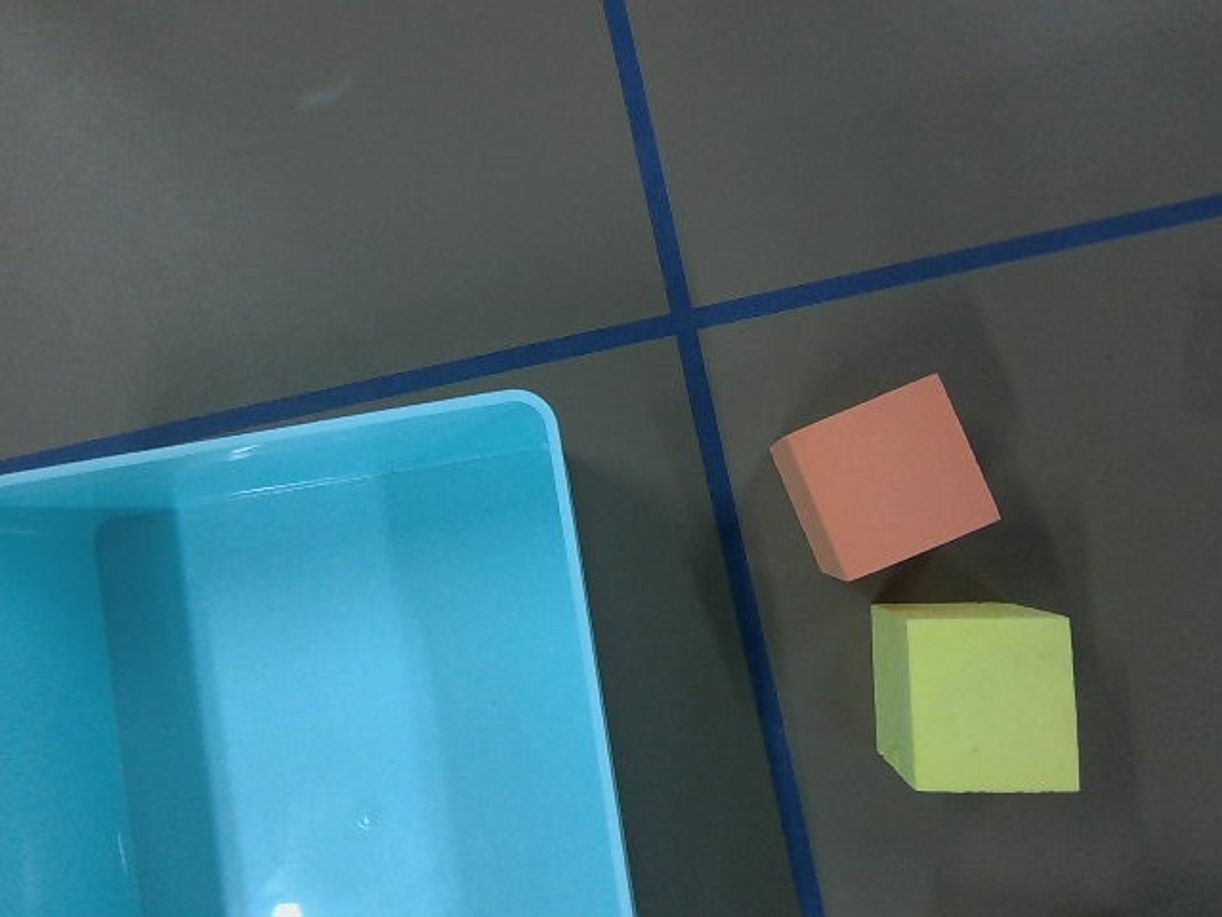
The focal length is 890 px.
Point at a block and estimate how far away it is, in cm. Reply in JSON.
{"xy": [974, 679], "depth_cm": 33.4}
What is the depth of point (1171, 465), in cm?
39.0
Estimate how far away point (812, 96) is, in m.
0.408
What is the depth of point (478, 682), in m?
0.402
